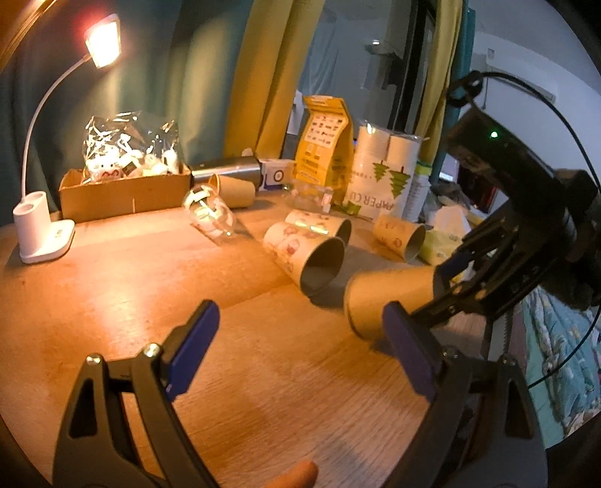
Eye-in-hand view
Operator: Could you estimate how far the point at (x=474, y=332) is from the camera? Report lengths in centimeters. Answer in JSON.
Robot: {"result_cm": 24.6}
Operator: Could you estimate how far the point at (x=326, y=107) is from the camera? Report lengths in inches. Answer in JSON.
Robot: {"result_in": 18.5}
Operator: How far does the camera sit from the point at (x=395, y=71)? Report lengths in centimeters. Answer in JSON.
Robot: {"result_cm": 113.0}
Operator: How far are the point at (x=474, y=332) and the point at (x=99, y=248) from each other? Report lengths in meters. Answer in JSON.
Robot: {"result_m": 0.553}
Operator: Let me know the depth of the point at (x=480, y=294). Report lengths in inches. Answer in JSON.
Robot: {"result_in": 3.9}
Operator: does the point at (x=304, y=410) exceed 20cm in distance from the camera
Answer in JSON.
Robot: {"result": false}
